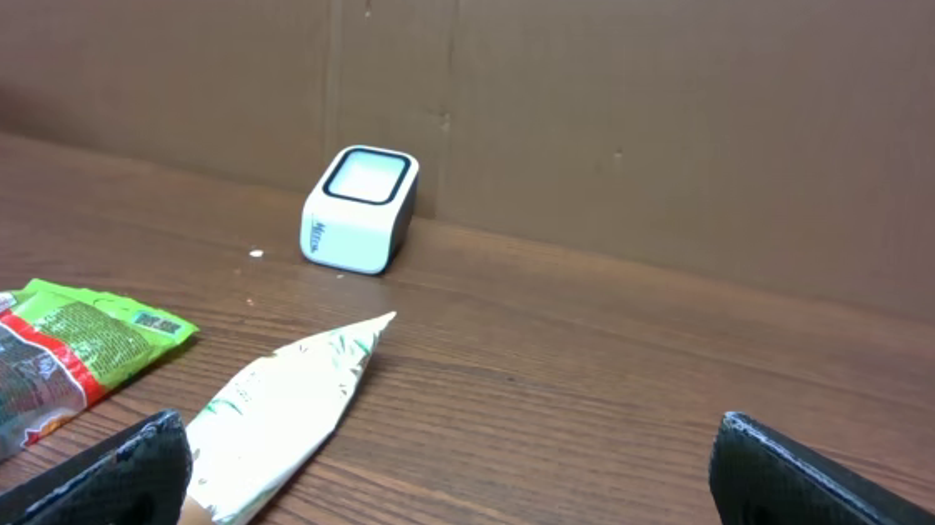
Is the white tube within a radius of 15 cm around the gripper fingertips? True or false?
false

Is the green packet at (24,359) to your left, gripper-wise? True or false?
true

